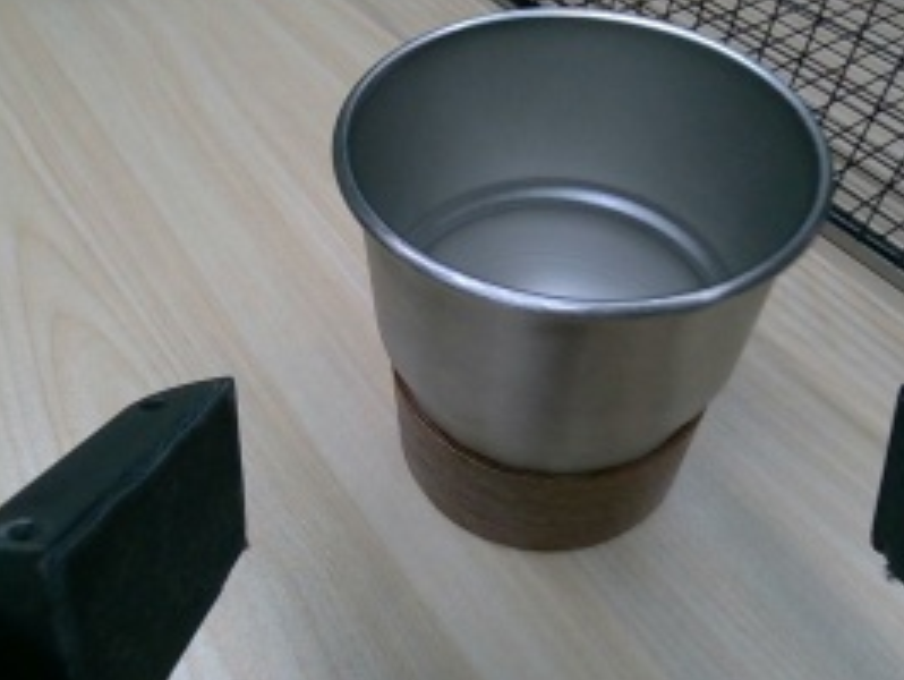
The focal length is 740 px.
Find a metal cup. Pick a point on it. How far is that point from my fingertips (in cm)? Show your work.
Where the fingertips would meet: pixel (543, 399), depth ~ 11.2 cm
Metal cup: pixel (582, 161), depth ~ 16.6 cm
Forward = object depth - fingertip depth = 16.6 - 11.2 = 5.4 cm
Right of the fingertips ~ 1.3 cm
Down from the fingertips ~ -5.0 cm
Straight-line distance = sqrt(forward**2 + right**2 + down**2) = sqrt(5.4**2 + 1.3**2 + (-5.0)**2) = 7.5 cm
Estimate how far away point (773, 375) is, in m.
0.194
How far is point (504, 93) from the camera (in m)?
0.153
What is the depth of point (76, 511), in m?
0.062
